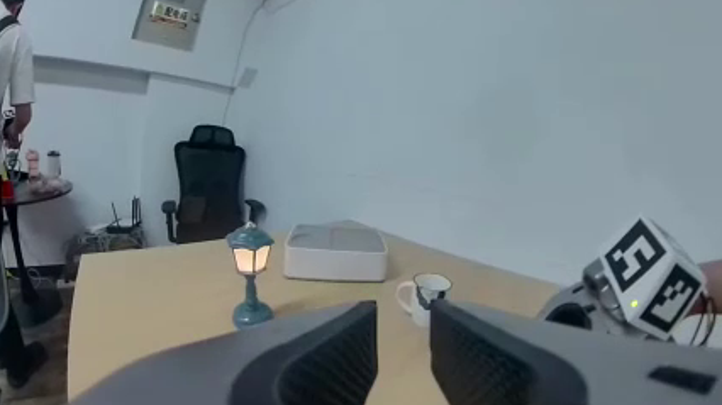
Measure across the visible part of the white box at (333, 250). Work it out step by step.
Actual span: about 25.3 cm
Edges: (285, 250), (387, 250)
Span in pixels = 387 - 285 = 102 px
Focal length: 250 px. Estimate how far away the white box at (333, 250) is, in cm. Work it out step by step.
Depth = focal length * actual span / span in pixels = 250 * 25.3 / 102 = 62.0 cm
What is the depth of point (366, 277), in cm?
61.9
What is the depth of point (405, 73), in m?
1.035
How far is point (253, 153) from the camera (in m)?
1.789
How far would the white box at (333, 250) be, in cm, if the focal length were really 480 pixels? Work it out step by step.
Depth = focal length * actual span / span in pixels = 480 * 25.3 / 102 = 119.1 cm
